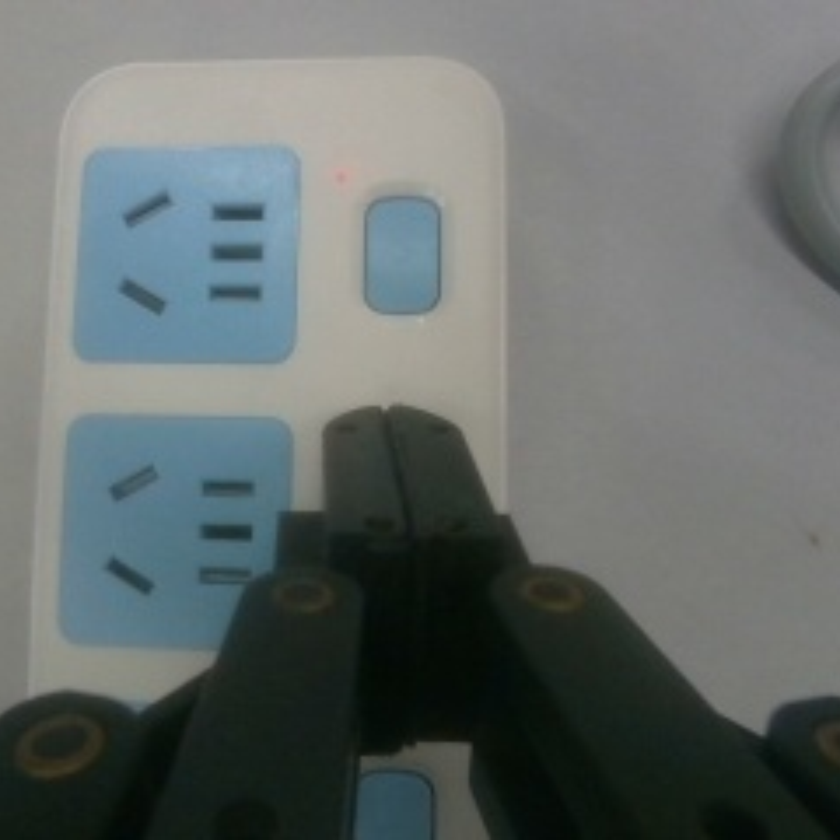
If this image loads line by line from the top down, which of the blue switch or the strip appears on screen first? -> The strip
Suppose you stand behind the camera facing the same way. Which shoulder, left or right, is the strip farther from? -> Right
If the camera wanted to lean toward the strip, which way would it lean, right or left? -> Left
